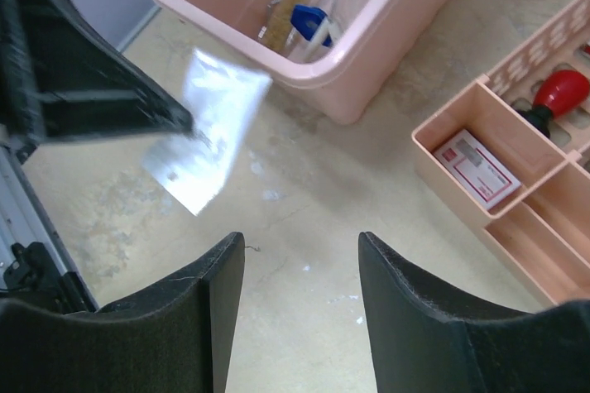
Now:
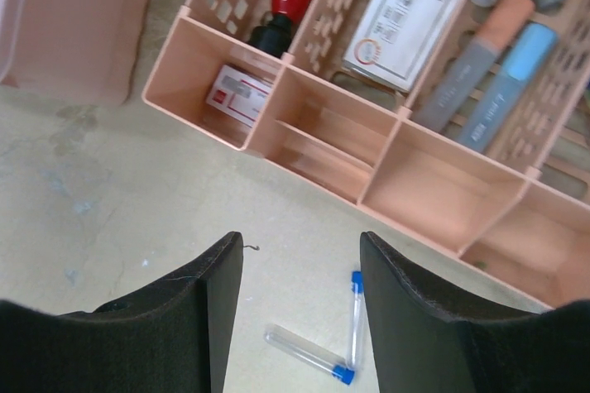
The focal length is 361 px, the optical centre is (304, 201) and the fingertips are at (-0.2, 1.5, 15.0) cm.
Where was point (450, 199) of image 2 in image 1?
out of view
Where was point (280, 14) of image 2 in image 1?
[545, 107]
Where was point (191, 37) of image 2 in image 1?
[468, 99]
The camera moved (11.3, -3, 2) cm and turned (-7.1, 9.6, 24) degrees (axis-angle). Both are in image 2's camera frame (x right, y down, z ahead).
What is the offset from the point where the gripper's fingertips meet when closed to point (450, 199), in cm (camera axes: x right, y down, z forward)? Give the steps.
In image 1: out of view, so can't triangulate
Depth by eye ≈ 26.8 cm
Right of the camera = (x - centre x) × depth / focal length = (450 - 304) × 26.8 / 361 = 10.8 cm
Down from the camera = (y - centre y) × depth / focal length = (199 - 201) × 26.8 / 361 = -0.1 cm
Offset = (right, down, depth) - fingertips = (10.8, -0.1, 26.8) - (-0.2, 1.5, 15.0) = (11.0, -1.6, 11.8) cm
Would the fingertips close on that exact spot? no
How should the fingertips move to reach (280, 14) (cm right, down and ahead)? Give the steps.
In image 1: (545, 107)
Lens distortion: small
Corrected for the turn = (545, 107) rotated by (7.1, -9.6, -24) degrees = (413, -8)
Shift in x = 413 - 280 = 133 px
Pixels from centre = 413 - 304 = 109 px
Depth = (focal length × move right - pixels from centre × move ahead) / shift = (361 × 11.3 - 109 × 2) / 133 = (4079.3 - 218) / 133 = 3861.3 / 133 = 29.0 cm
Right of the camera ≈ -1.9 cm
Down from the camera ≈ -15.2 cm
Offset = (right, down, depth) - fingertips = (-1.9, -15.2, 29.0) - (-0.2, 1.5, 15.0) = (-1.7, -16.7, 14.0) cm
Would the fingertips close on that exact spot? no
